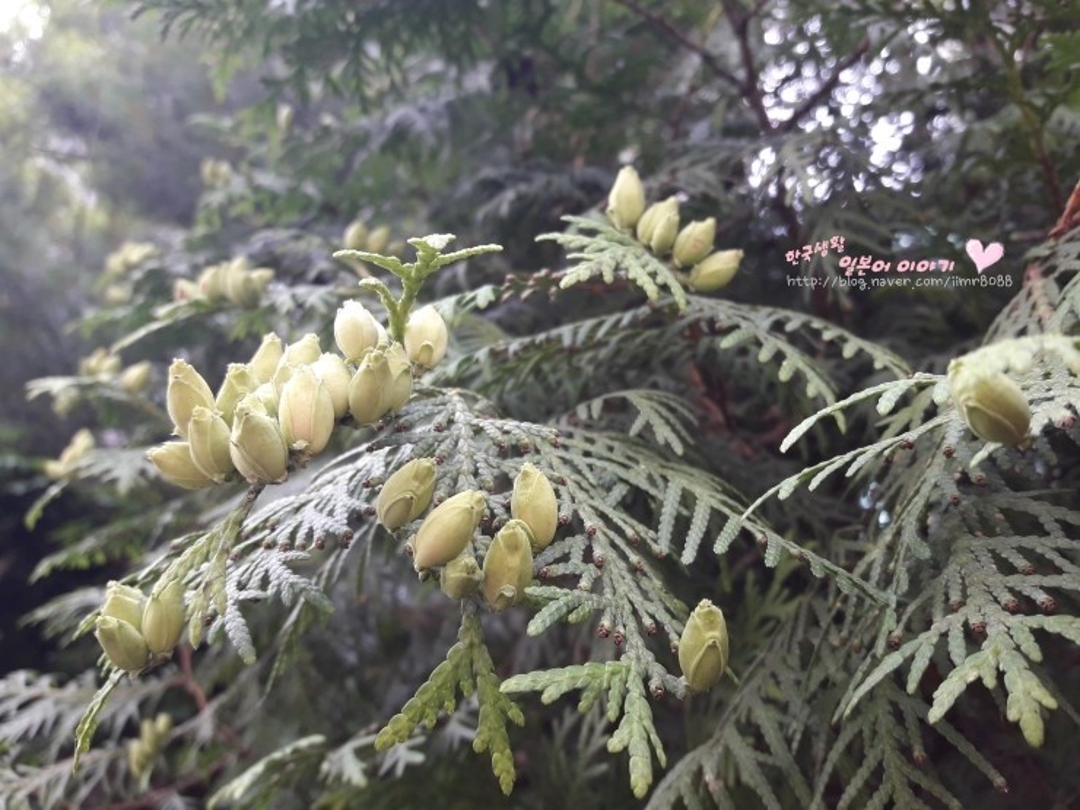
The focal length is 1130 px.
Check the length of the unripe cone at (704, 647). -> 11 mm
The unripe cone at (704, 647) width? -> 6 mm
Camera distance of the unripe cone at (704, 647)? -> 142 mm
